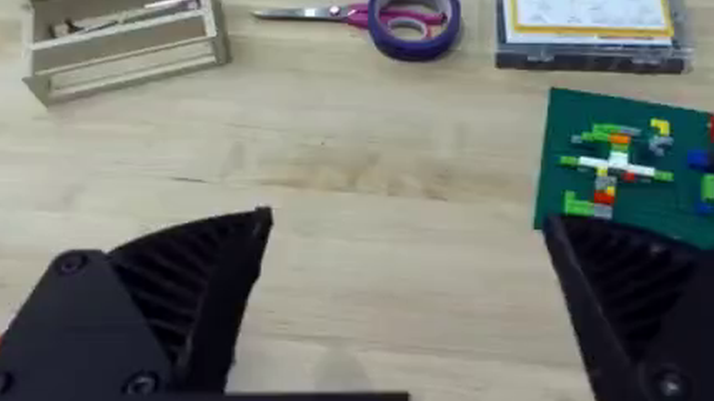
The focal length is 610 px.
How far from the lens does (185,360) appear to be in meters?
0.124

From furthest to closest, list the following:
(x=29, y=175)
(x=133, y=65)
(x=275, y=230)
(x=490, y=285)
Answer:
(x=133, y=65)
(x=29, y=175)
(x=275, y=230)
(x=490, y=285)

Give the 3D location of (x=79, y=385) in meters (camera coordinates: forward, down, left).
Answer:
(0.115, 0.033, 0.049)

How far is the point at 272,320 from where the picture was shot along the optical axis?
49.5 centimetres

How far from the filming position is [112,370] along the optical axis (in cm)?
11.7

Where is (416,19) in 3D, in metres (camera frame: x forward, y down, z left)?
(0.639, -0.194, -0.064)

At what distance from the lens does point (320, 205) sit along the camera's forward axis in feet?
1.786

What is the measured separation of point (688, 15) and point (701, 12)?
0.67 inches

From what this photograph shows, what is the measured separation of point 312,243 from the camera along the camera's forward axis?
1.726ft

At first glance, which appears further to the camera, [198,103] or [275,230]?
[198,103]

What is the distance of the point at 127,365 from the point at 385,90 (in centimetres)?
51.1

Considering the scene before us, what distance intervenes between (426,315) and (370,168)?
0.483 ft

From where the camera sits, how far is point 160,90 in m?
0.625

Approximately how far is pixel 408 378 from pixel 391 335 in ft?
0.116

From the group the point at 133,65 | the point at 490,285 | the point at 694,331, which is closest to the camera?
the point at 694,331

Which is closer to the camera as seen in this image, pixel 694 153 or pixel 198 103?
pixel 694 153

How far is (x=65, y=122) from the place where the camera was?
2.010 feet

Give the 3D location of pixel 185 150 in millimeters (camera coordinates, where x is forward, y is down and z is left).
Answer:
(585, -48, 160)

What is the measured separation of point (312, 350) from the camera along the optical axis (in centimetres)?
48.1

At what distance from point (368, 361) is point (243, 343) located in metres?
0.098

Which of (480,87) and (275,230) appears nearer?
(275,230)

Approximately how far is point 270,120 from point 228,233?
0.440m

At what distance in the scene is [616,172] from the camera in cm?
51.8
